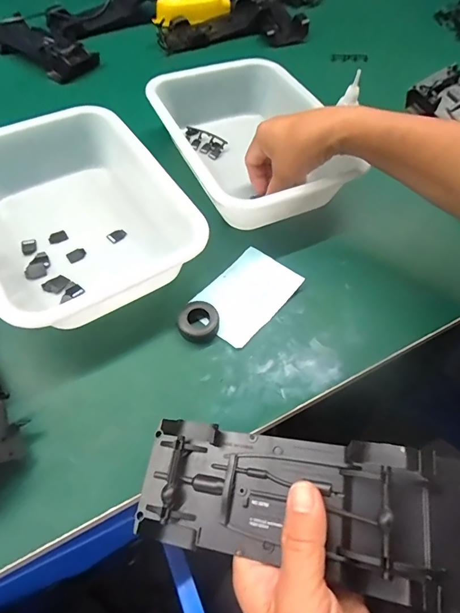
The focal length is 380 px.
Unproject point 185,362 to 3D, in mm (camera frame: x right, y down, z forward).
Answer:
(-39, 50, 333)

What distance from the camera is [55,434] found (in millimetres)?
295

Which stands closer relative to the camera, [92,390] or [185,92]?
[92,390]

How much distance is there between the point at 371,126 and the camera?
1.072ft

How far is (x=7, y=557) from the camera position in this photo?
25.5 cm

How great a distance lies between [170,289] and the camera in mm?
372

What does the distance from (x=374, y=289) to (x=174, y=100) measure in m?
0.347

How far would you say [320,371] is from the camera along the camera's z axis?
0.338m

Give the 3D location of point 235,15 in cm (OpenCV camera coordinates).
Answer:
(1.0, -53.2, 69.2)

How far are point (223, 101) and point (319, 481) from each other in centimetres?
48.8

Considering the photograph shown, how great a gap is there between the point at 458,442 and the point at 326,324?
658 millimetres

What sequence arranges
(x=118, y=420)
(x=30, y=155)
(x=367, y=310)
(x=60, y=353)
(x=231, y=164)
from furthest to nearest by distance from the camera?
(x=231, y=164) > (x=30, y=155) > (x=367, y=310) > (x=60, y=353) > (x=118, y=420)

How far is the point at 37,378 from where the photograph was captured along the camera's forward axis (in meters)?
0.319

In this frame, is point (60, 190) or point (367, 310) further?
point (60, 190)

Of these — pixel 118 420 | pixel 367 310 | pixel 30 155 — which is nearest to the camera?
pixel 118 420

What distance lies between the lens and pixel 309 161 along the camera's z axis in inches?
14.65

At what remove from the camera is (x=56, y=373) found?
32.2 cm

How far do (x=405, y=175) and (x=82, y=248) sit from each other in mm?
322

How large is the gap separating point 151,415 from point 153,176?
23.2 centimetres

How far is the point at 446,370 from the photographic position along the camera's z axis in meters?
0.855

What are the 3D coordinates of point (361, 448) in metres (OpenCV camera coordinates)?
(0.082, 0.089, 0.238)

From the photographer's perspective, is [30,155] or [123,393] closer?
[123,393]

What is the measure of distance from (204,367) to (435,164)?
0.264 metres
